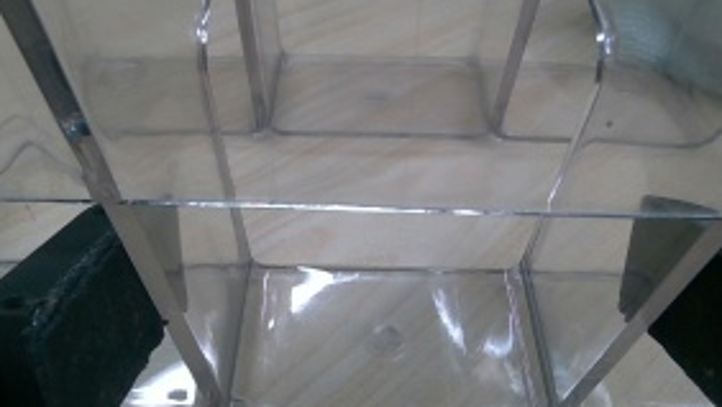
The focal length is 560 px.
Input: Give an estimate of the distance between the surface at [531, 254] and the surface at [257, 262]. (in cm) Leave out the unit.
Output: 8.2
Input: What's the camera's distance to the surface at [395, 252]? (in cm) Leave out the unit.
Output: 17.0
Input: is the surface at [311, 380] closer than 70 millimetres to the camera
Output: No.
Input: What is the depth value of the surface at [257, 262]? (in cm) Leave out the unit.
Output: 16.6
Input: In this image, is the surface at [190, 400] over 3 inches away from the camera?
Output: Yes.
